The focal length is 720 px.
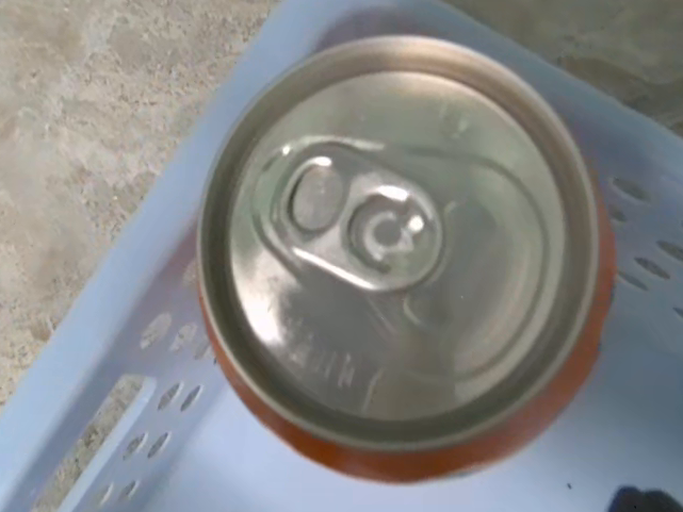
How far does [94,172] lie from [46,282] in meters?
0.038

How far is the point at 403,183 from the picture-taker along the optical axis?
0.350 feet

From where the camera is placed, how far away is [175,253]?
5.05 inches

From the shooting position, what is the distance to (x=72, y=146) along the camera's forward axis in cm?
23.7

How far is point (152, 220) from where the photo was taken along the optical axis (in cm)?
12.7

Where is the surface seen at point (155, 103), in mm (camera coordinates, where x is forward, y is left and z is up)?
(237, 64, 48)

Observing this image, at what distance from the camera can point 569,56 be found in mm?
225

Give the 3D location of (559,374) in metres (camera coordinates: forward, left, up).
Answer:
(0.100, -0.028, -0.014)

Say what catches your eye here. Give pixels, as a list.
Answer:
- orange can (402, 245)

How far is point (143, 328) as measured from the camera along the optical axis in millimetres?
136

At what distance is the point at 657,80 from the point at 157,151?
15.3 cm

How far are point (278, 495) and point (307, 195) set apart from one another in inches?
4.60

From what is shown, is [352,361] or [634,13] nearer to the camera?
[352,361]

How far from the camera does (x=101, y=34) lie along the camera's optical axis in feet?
0.806

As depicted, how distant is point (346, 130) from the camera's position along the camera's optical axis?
109mm

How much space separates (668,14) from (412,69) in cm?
15.1

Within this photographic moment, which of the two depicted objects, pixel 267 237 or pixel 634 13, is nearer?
pixel 267 237
